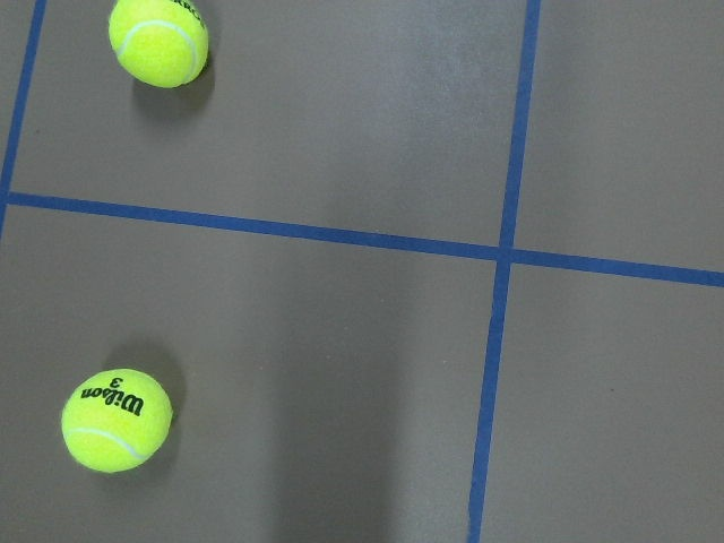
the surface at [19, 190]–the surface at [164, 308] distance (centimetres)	16
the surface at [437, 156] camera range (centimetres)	39
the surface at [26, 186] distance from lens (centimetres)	42
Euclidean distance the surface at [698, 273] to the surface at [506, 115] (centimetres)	17
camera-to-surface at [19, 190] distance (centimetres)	42
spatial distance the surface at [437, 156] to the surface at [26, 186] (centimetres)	33
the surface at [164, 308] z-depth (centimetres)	40
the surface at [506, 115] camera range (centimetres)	39
